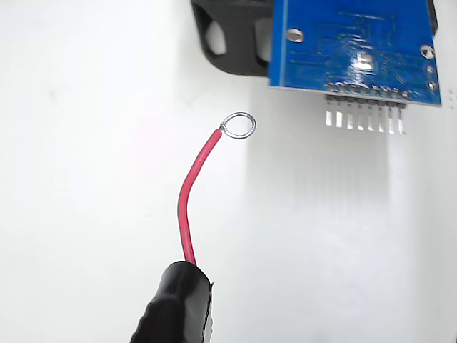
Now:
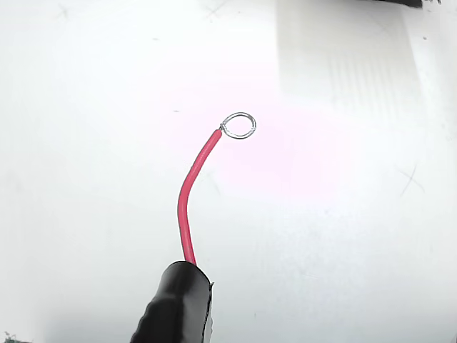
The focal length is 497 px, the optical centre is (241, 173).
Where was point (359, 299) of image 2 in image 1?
out of view
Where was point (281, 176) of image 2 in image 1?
[233, 290]
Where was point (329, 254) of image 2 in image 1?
out of view
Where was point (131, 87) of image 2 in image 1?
[106, 186]
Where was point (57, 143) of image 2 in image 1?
[43, 237]
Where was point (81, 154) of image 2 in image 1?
[62, 250]
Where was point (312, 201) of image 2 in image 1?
[258, 315]
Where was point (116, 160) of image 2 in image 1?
[91, 260]
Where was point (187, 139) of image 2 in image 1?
[152, 246]
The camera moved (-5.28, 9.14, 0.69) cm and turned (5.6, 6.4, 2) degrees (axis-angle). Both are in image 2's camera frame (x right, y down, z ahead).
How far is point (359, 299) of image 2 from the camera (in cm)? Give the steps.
In image 1: out of view, so can't triangulate
Estimated depth ≈ 22.8 cm
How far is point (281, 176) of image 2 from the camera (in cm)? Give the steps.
In image 1: (233, 290)
Lens distortion: small
Corrected for the turn = (233, 290) rotated by (-5.6, -6.4, -2) degrees = (181, 345)
Disparity in y = 345 - 176 = 169 px
Pixels from centre = 345 - 173 = 172 px
Depth = (focal length · move down - pixels from centre · move ahead) / disparity = (497 · 9.14 - 172 · 0.69) / 169 = (4542.58 - 118.68) / 169 = 4423.9 / 169 = 26.2 cm
